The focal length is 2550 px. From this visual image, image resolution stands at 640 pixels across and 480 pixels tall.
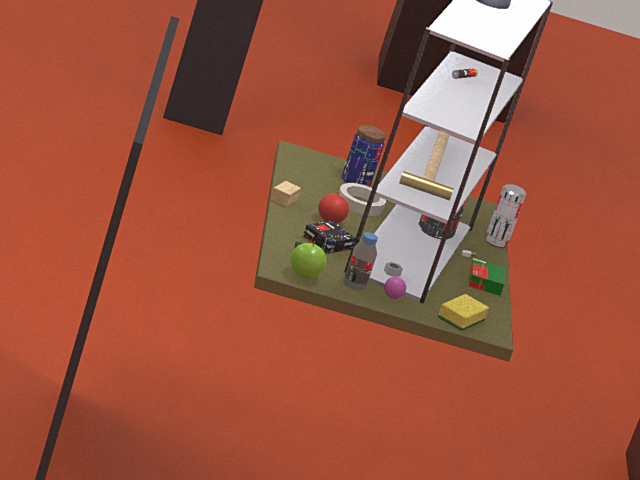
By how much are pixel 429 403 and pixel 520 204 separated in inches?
44.81

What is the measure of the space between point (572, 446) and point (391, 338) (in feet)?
1.931

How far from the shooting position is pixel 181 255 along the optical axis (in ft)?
22.626

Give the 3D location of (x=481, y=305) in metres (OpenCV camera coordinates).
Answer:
(0.329, 0.133, 5.200)

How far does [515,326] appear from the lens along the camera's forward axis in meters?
7.120

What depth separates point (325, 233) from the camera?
5.301 metres

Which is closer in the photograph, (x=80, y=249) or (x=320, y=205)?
(x=320, y=205)

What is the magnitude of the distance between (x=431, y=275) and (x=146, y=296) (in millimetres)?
1593

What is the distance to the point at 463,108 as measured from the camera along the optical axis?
5198 mm

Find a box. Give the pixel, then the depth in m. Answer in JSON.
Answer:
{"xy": [329, 237], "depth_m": 5.289}

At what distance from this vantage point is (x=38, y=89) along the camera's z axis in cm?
762.5

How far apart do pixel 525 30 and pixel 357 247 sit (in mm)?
558

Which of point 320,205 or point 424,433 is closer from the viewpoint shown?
point 320,205

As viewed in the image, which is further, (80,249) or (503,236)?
(80,249)

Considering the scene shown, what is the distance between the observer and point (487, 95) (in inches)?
209.00

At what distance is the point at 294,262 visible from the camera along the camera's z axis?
512.3cm

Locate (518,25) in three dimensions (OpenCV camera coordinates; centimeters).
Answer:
(40.4, -43.6, 519.0)

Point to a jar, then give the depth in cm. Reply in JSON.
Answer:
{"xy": [364, 155], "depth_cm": 560.3}

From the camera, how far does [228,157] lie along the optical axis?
758.9cm
